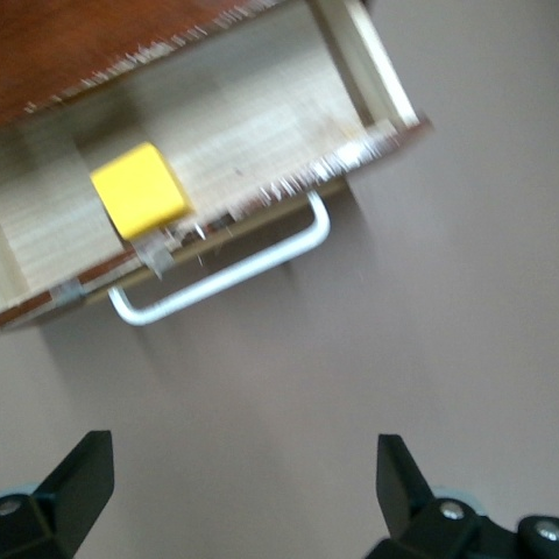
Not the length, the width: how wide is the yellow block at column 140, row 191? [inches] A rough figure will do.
The yellow block at column 140, row 191: about 2 in.

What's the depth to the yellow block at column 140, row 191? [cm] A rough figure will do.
The yellow block at column 140, row 191 sits about 30 cm away.

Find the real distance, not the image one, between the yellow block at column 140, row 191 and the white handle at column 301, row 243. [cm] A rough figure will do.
roughly 12 cm

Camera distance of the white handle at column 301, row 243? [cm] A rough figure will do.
Roughly 32 cm.

